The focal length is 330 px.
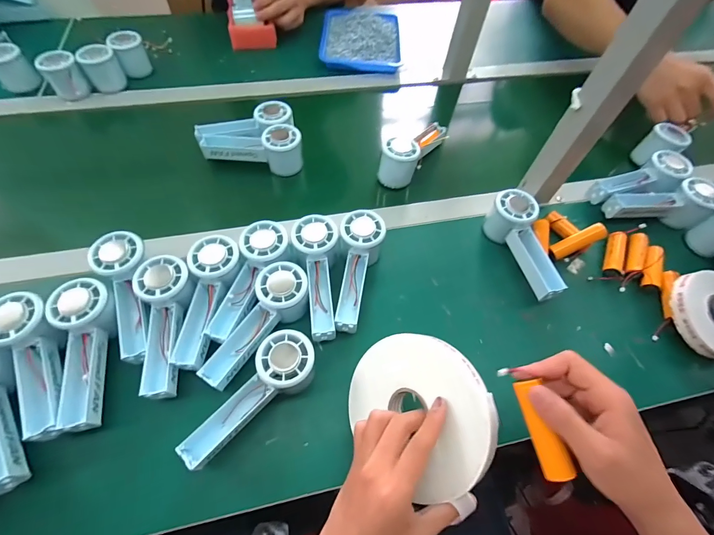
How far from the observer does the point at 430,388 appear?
297 mm

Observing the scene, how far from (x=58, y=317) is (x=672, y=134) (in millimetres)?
895

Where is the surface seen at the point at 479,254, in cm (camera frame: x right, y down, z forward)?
(17.6, -1.8, 47.8)

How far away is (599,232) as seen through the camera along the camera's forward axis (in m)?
0.45

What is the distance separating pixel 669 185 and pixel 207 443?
71.3 centimetres

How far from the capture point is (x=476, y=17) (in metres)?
0.59

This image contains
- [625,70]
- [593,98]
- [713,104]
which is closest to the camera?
[625,70]

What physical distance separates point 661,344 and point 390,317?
34.3 cm

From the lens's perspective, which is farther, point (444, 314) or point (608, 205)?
point (608, 205)

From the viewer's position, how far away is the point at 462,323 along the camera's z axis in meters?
0.43

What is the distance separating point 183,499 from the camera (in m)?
0.38

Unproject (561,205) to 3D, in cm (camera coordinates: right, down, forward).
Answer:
(33.2, -10.1, 54.4)

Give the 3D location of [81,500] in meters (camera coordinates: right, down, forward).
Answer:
(-0.293, 0.248, 0.356)

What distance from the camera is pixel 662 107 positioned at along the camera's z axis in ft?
1.88

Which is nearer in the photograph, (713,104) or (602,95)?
(602,95)

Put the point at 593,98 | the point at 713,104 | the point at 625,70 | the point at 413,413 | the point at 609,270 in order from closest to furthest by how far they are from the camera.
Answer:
1. the point at 413,413
2. the point at 625,70
3. the point at 593,98
4. the point at 609,270
5. the point at 713,104

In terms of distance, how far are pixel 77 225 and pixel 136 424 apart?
721mm

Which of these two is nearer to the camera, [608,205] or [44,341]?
[44,341]

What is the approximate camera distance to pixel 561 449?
0.808 ft

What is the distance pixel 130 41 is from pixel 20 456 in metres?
0.67

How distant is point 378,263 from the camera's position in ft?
1.50

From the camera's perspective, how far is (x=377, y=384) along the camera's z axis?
0.33m

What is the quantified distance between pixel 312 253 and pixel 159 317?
0.610 ft
